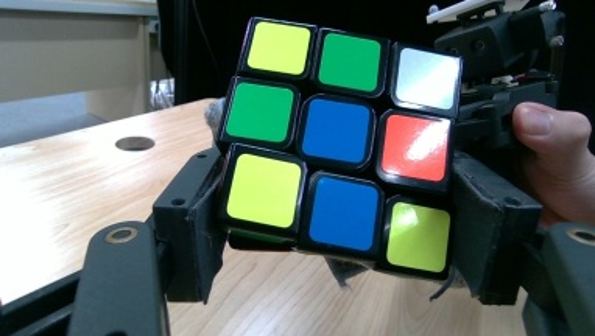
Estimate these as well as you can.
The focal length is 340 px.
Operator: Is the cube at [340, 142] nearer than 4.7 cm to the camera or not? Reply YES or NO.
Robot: NO
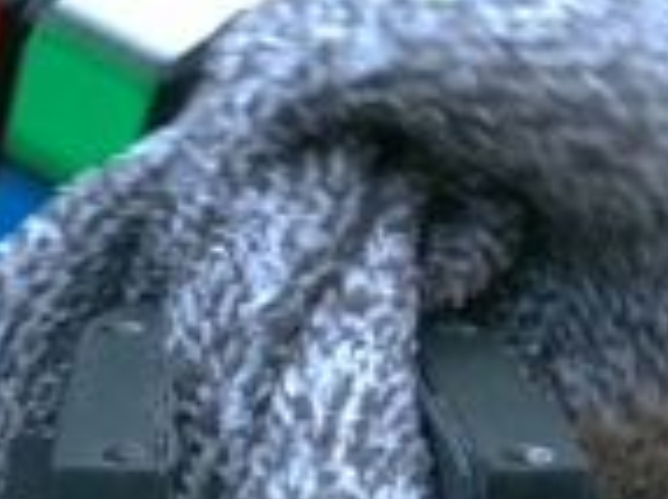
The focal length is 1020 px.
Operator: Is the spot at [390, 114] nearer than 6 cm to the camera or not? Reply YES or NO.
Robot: NO
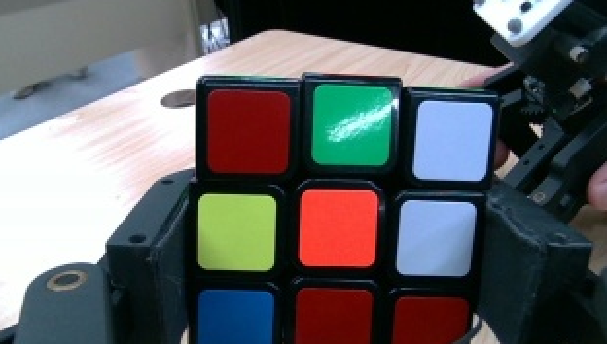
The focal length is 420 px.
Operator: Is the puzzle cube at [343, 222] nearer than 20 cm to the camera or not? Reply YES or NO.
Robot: YES
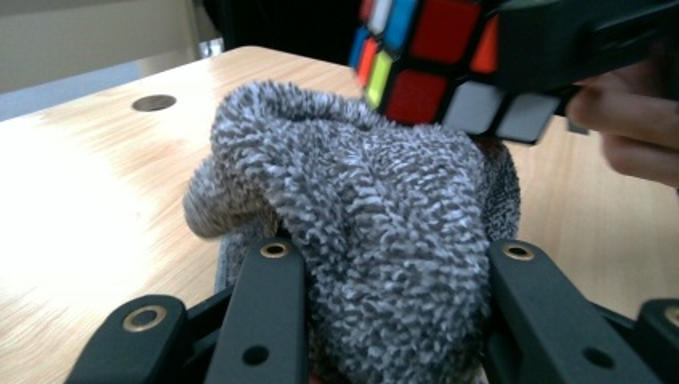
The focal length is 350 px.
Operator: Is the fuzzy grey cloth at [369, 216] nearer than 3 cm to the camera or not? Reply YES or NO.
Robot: NO
